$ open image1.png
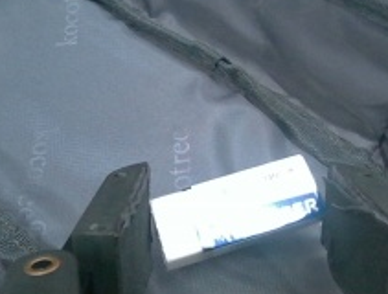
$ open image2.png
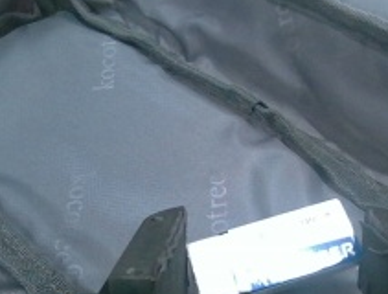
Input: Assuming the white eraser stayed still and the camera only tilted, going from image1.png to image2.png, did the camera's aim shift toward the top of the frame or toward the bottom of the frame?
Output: toward the top of the frame
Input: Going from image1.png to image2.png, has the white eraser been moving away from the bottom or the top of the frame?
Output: the top
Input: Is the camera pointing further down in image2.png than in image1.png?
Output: no
